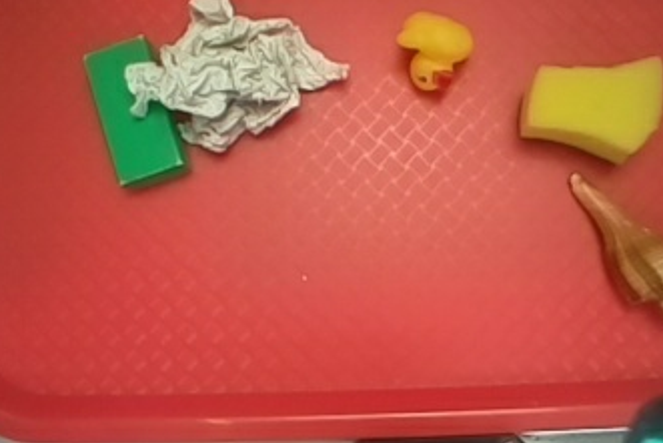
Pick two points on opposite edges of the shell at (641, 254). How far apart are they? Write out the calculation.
Actual span ≈ 3.0 cm
Edges: (617, 291), (655, 234)
Apparent span = √((655 − 617)² + (291 − 234)²) = 69 px
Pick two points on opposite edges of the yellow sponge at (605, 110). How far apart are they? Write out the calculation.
Actual span ≈ 6.4 cm
Edges: (521, 110), (661, 110)
Apparent span = 661 − 521 = 140 px
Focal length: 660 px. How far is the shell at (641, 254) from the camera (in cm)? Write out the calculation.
Distance = focal length × actual span / apparent span = 660 × 3.0 / 69 = 28.7 cm
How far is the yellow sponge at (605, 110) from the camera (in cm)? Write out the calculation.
Distance = focal length × actual span / apparent span = 660 × 6.4 / 140 = 30.2 cm
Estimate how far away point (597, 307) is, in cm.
30.3
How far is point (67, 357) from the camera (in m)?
0.30
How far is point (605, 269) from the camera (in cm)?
30.5
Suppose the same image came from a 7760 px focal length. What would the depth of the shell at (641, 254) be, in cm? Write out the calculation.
Distance = focal length × actual span / apparent span = 7760 × 3.0 / 69 = 337.4 cm
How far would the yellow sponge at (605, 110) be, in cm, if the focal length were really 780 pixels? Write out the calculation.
Distance = focal length × actual span / apparent span = 780 × 6.4 / 140 = 35.7 cm
